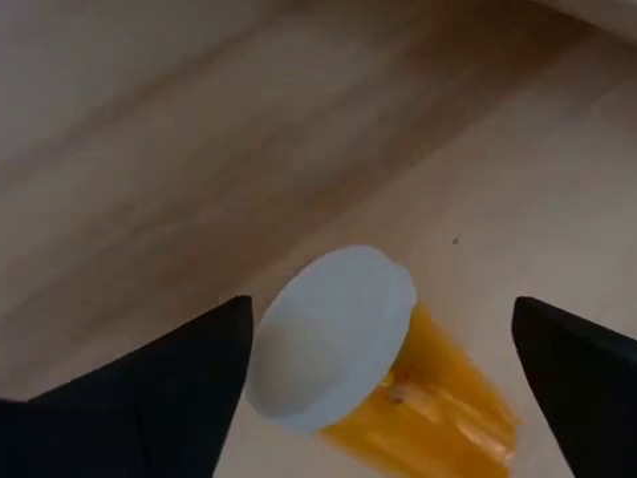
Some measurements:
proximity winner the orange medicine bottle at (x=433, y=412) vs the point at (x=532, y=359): The point at (x=532, y=359).
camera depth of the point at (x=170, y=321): 0.111 meters.
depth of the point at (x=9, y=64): 0.089 meters.
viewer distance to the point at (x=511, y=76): 0.120 meters.
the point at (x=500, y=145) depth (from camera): 0.125 meters.
